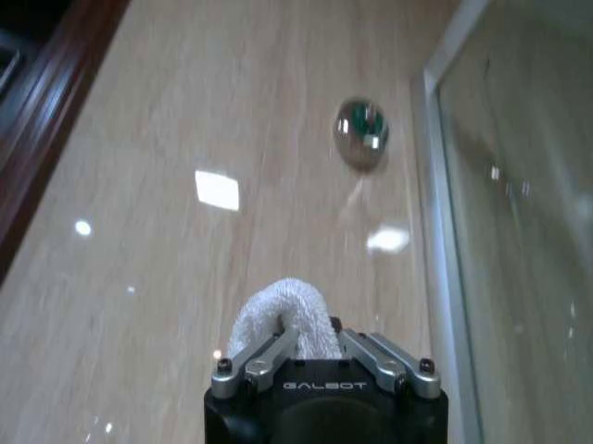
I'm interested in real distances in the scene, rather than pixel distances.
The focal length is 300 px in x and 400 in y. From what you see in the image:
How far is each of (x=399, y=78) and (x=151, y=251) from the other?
481 millimetres

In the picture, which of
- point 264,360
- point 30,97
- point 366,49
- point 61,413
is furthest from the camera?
point 366,49

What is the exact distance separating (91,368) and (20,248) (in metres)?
0.132

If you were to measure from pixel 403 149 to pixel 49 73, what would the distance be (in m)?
0.521

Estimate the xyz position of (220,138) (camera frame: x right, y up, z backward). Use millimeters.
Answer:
(-114, 98, -431)

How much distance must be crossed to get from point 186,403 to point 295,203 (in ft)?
0.738

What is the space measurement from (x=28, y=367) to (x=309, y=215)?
326 millimetres

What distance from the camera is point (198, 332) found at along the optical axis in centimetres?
33.7

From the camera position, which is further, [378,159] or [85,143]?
[378,159]

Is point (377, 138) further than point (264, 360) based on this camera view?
Yes

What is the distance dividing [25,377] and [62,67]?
302 millimetres

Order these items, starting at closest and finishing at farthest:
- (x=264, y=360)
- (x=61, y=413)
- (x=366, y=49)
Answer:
(x=264, y=360)
(x=61, y=413)
(x=366, y=49)

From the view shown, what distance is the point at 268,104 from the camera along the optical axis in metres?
0.472

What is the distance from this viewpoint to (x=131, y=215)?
36.6cm

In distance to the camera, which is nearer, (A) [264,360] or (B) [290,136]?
(A) [264,360]

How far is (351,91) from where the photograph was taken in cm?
52.4

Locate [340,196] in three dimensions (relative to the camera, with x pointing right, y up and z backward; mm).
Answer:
(60, 36, -440)

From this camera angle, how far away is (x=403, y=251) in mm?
432

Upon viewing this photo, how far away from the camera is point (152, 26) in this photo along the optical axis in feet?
1.564

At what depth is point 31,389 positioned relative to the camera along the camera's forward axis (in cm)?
28.8

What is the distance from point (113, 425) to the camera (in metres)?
0.292

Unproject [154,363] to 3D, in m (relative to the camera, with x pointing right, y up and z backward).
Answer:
(-0.153, -0.106, -0.317)

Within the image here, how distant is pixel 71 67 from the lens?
0.410m
